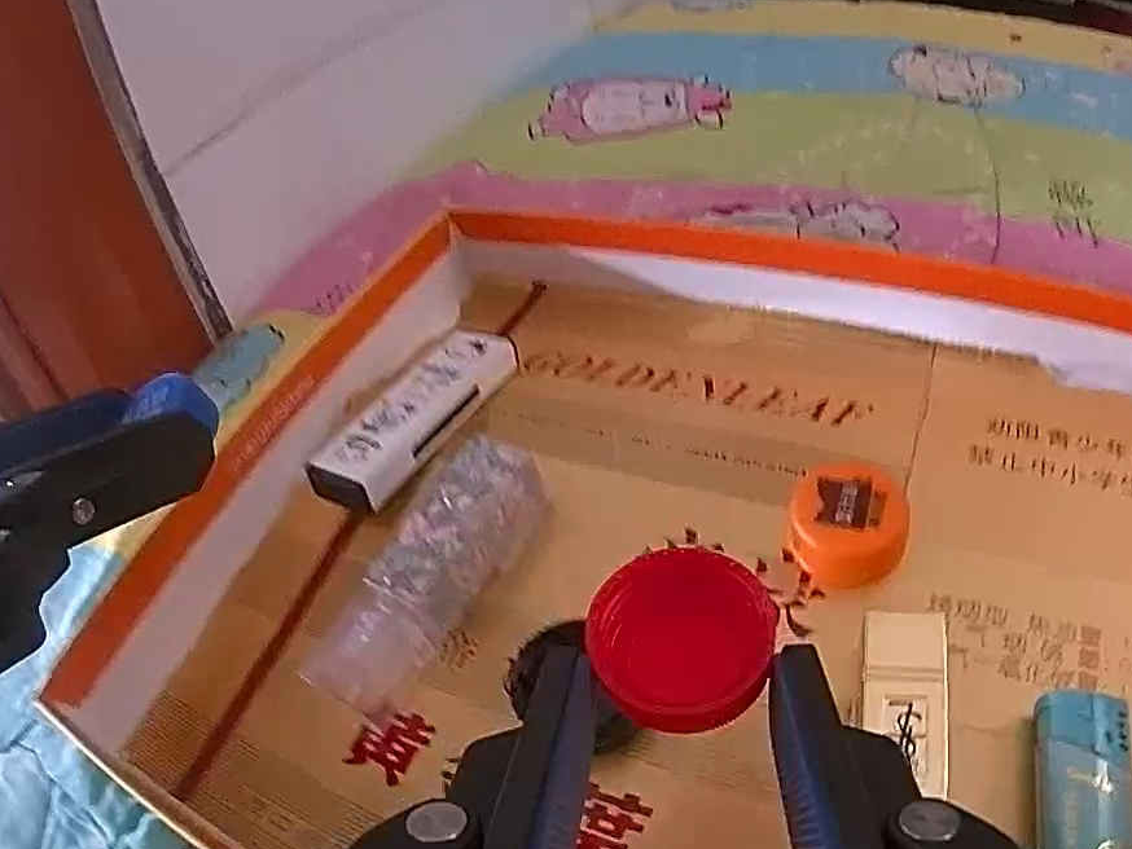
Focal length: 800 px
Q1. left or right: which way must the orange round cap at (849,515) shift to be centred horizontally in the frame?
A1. Left

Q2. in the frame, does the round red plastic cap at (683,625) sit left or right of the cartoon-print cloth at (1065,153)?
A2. Left

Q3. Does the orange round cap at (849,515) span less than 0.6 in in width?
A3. No

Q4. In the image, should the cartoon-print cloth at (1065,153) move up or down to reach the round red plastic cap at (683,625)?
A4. Down

